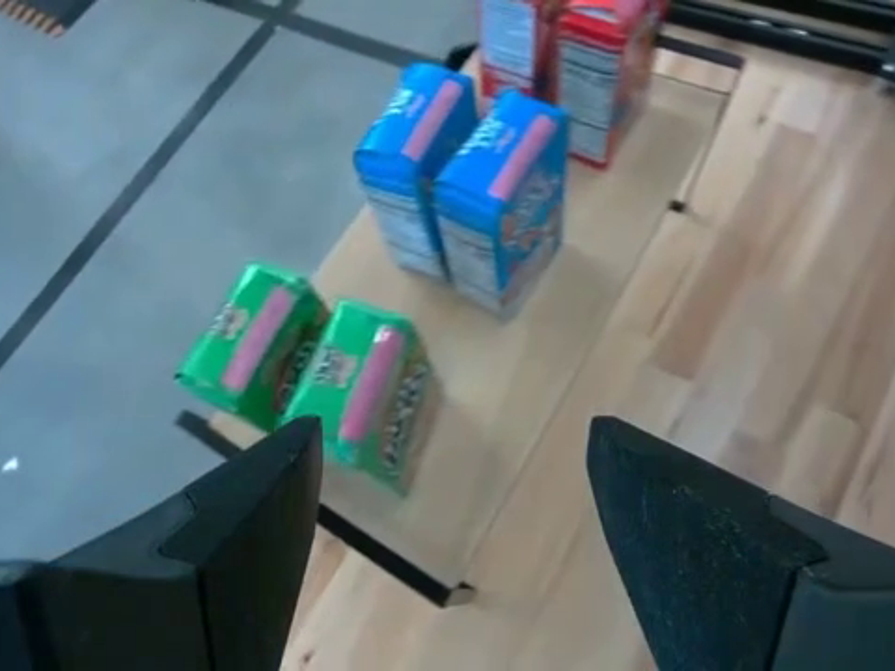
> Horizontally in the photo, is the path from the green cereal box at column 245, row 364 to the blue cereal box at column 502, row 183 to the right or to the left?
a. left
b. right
b.
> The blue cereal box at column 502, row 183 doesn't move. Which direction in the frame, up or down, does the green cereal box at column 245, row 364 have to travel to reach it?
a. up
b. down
a.
